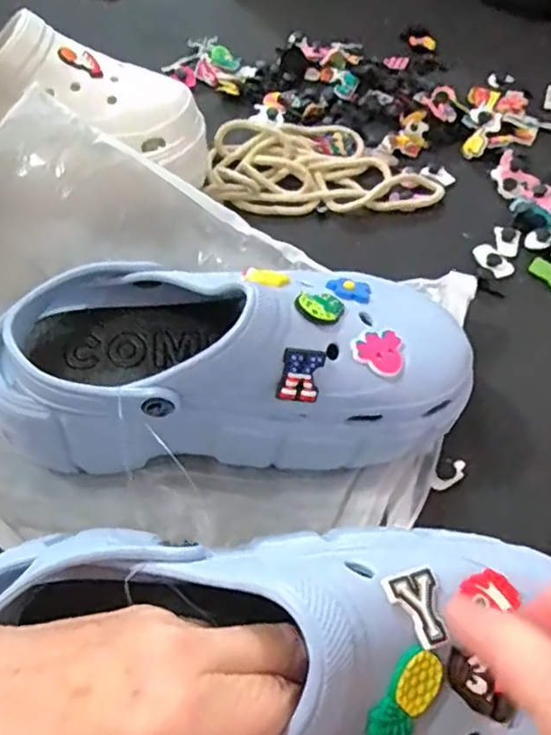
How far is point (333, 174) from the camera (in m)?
0.515
